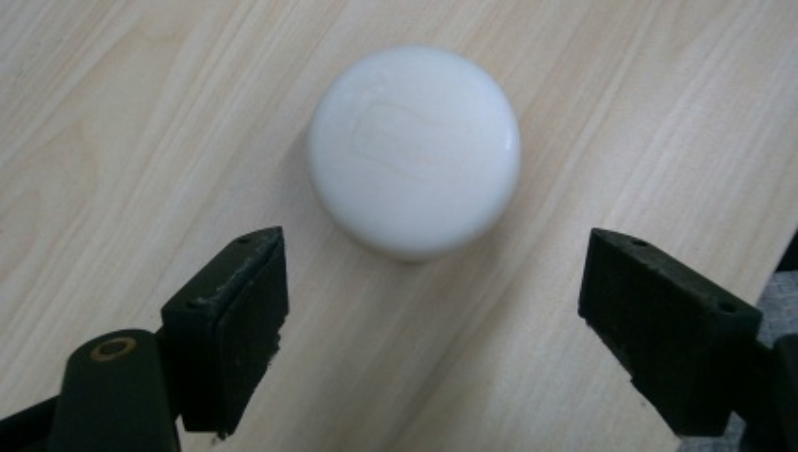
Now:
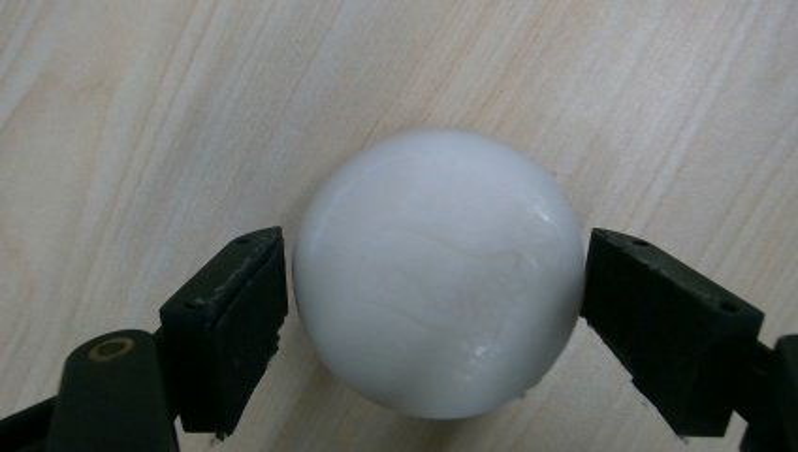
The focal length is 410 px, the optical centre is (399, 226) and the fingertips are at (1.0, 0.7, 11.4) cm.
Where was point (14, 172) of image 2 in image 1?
[98, 96]
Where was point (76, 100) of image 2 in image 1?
[154, 47]
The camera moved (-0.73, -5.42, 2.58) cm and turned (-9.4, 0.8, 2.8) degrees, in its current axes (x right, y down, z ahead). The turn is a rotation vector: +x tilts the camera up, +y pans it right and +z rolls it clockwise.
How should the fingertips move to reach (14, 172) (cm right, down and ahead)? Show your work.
In image 1: (98, 96)
Lens distortion: small
With the camera's turn undone = (98, 96) rotated by (9.4, -0.8, -2.8) degrees = (60, 32)
Parallax in y = 32 - 172 = -140 px
Pixels from centre = 32 - 226 = -194 px
Depth = (focal length * move down - pixels from centre * move ahead) / parallax = (410 * (-5.42) - (-194) * 2.58) / (-140) = (-2222.2 - (-500.52)) / (-140) = -1721.68 / (-140) = 12.3 cm
Right of the camera ~ -11.7 cm
Down from the camera ~ -1.6 cm
From the fingertips = (right, down, depth) - fingertips = (-11.7, -1.6, 12.3) - (1.0, 0.7, 11.4) = (-12.7, -2.3, 0.9) cm
Is that point where the fingertips would close? no
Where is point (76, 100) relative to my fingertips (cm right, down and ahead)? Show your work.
In image 1: (154, 47)
Lens distortion: small
With the camera's turn undone = (154, 47) rotated by (9.4, -0.8, -2.8) degrees = (112, -28)
Parallax in y = -28 - 100 = -128 px
Pixels from centre = -28 - 226 = -254 px
Depth = (focal length * move down - pixels from centre * move ahead) / parallax = (410 * (-5.42) - (-254) * 2.58) / (-128) = (-2222.2 - (-655.32)) / (-128) = -1566.88 / (-128) = 12.2 cm
Right of the camera = (x - centre x) * depth / focal length = (76 - 399) * 12.2 / 410 = -9.6 cm
Down from the camera = (y - centre y) * depth / focal length = (100 - 226) * 12.2 / 410 = -3.7 cm
From the fingertips = (right, down, depth) - fingertips = (-9.6, -3.7, 12.2) - (1.0, 0.7, 11.4) = (-10.6, -4.4, 0.8) cm
Is that point where the fingertips would close? no
